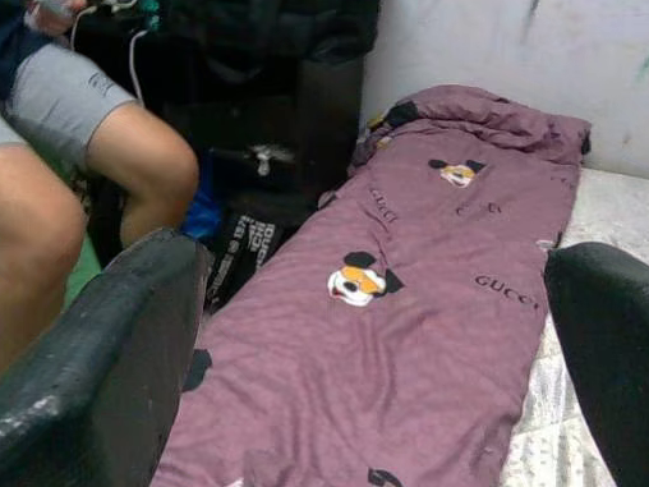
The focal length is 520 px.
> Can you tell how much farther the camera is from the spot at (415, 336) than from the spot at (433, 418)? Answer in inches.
4.5
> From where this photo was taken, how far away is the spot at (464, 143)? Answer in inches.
47.8
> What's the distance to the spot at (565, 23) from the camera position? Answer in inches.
44.7
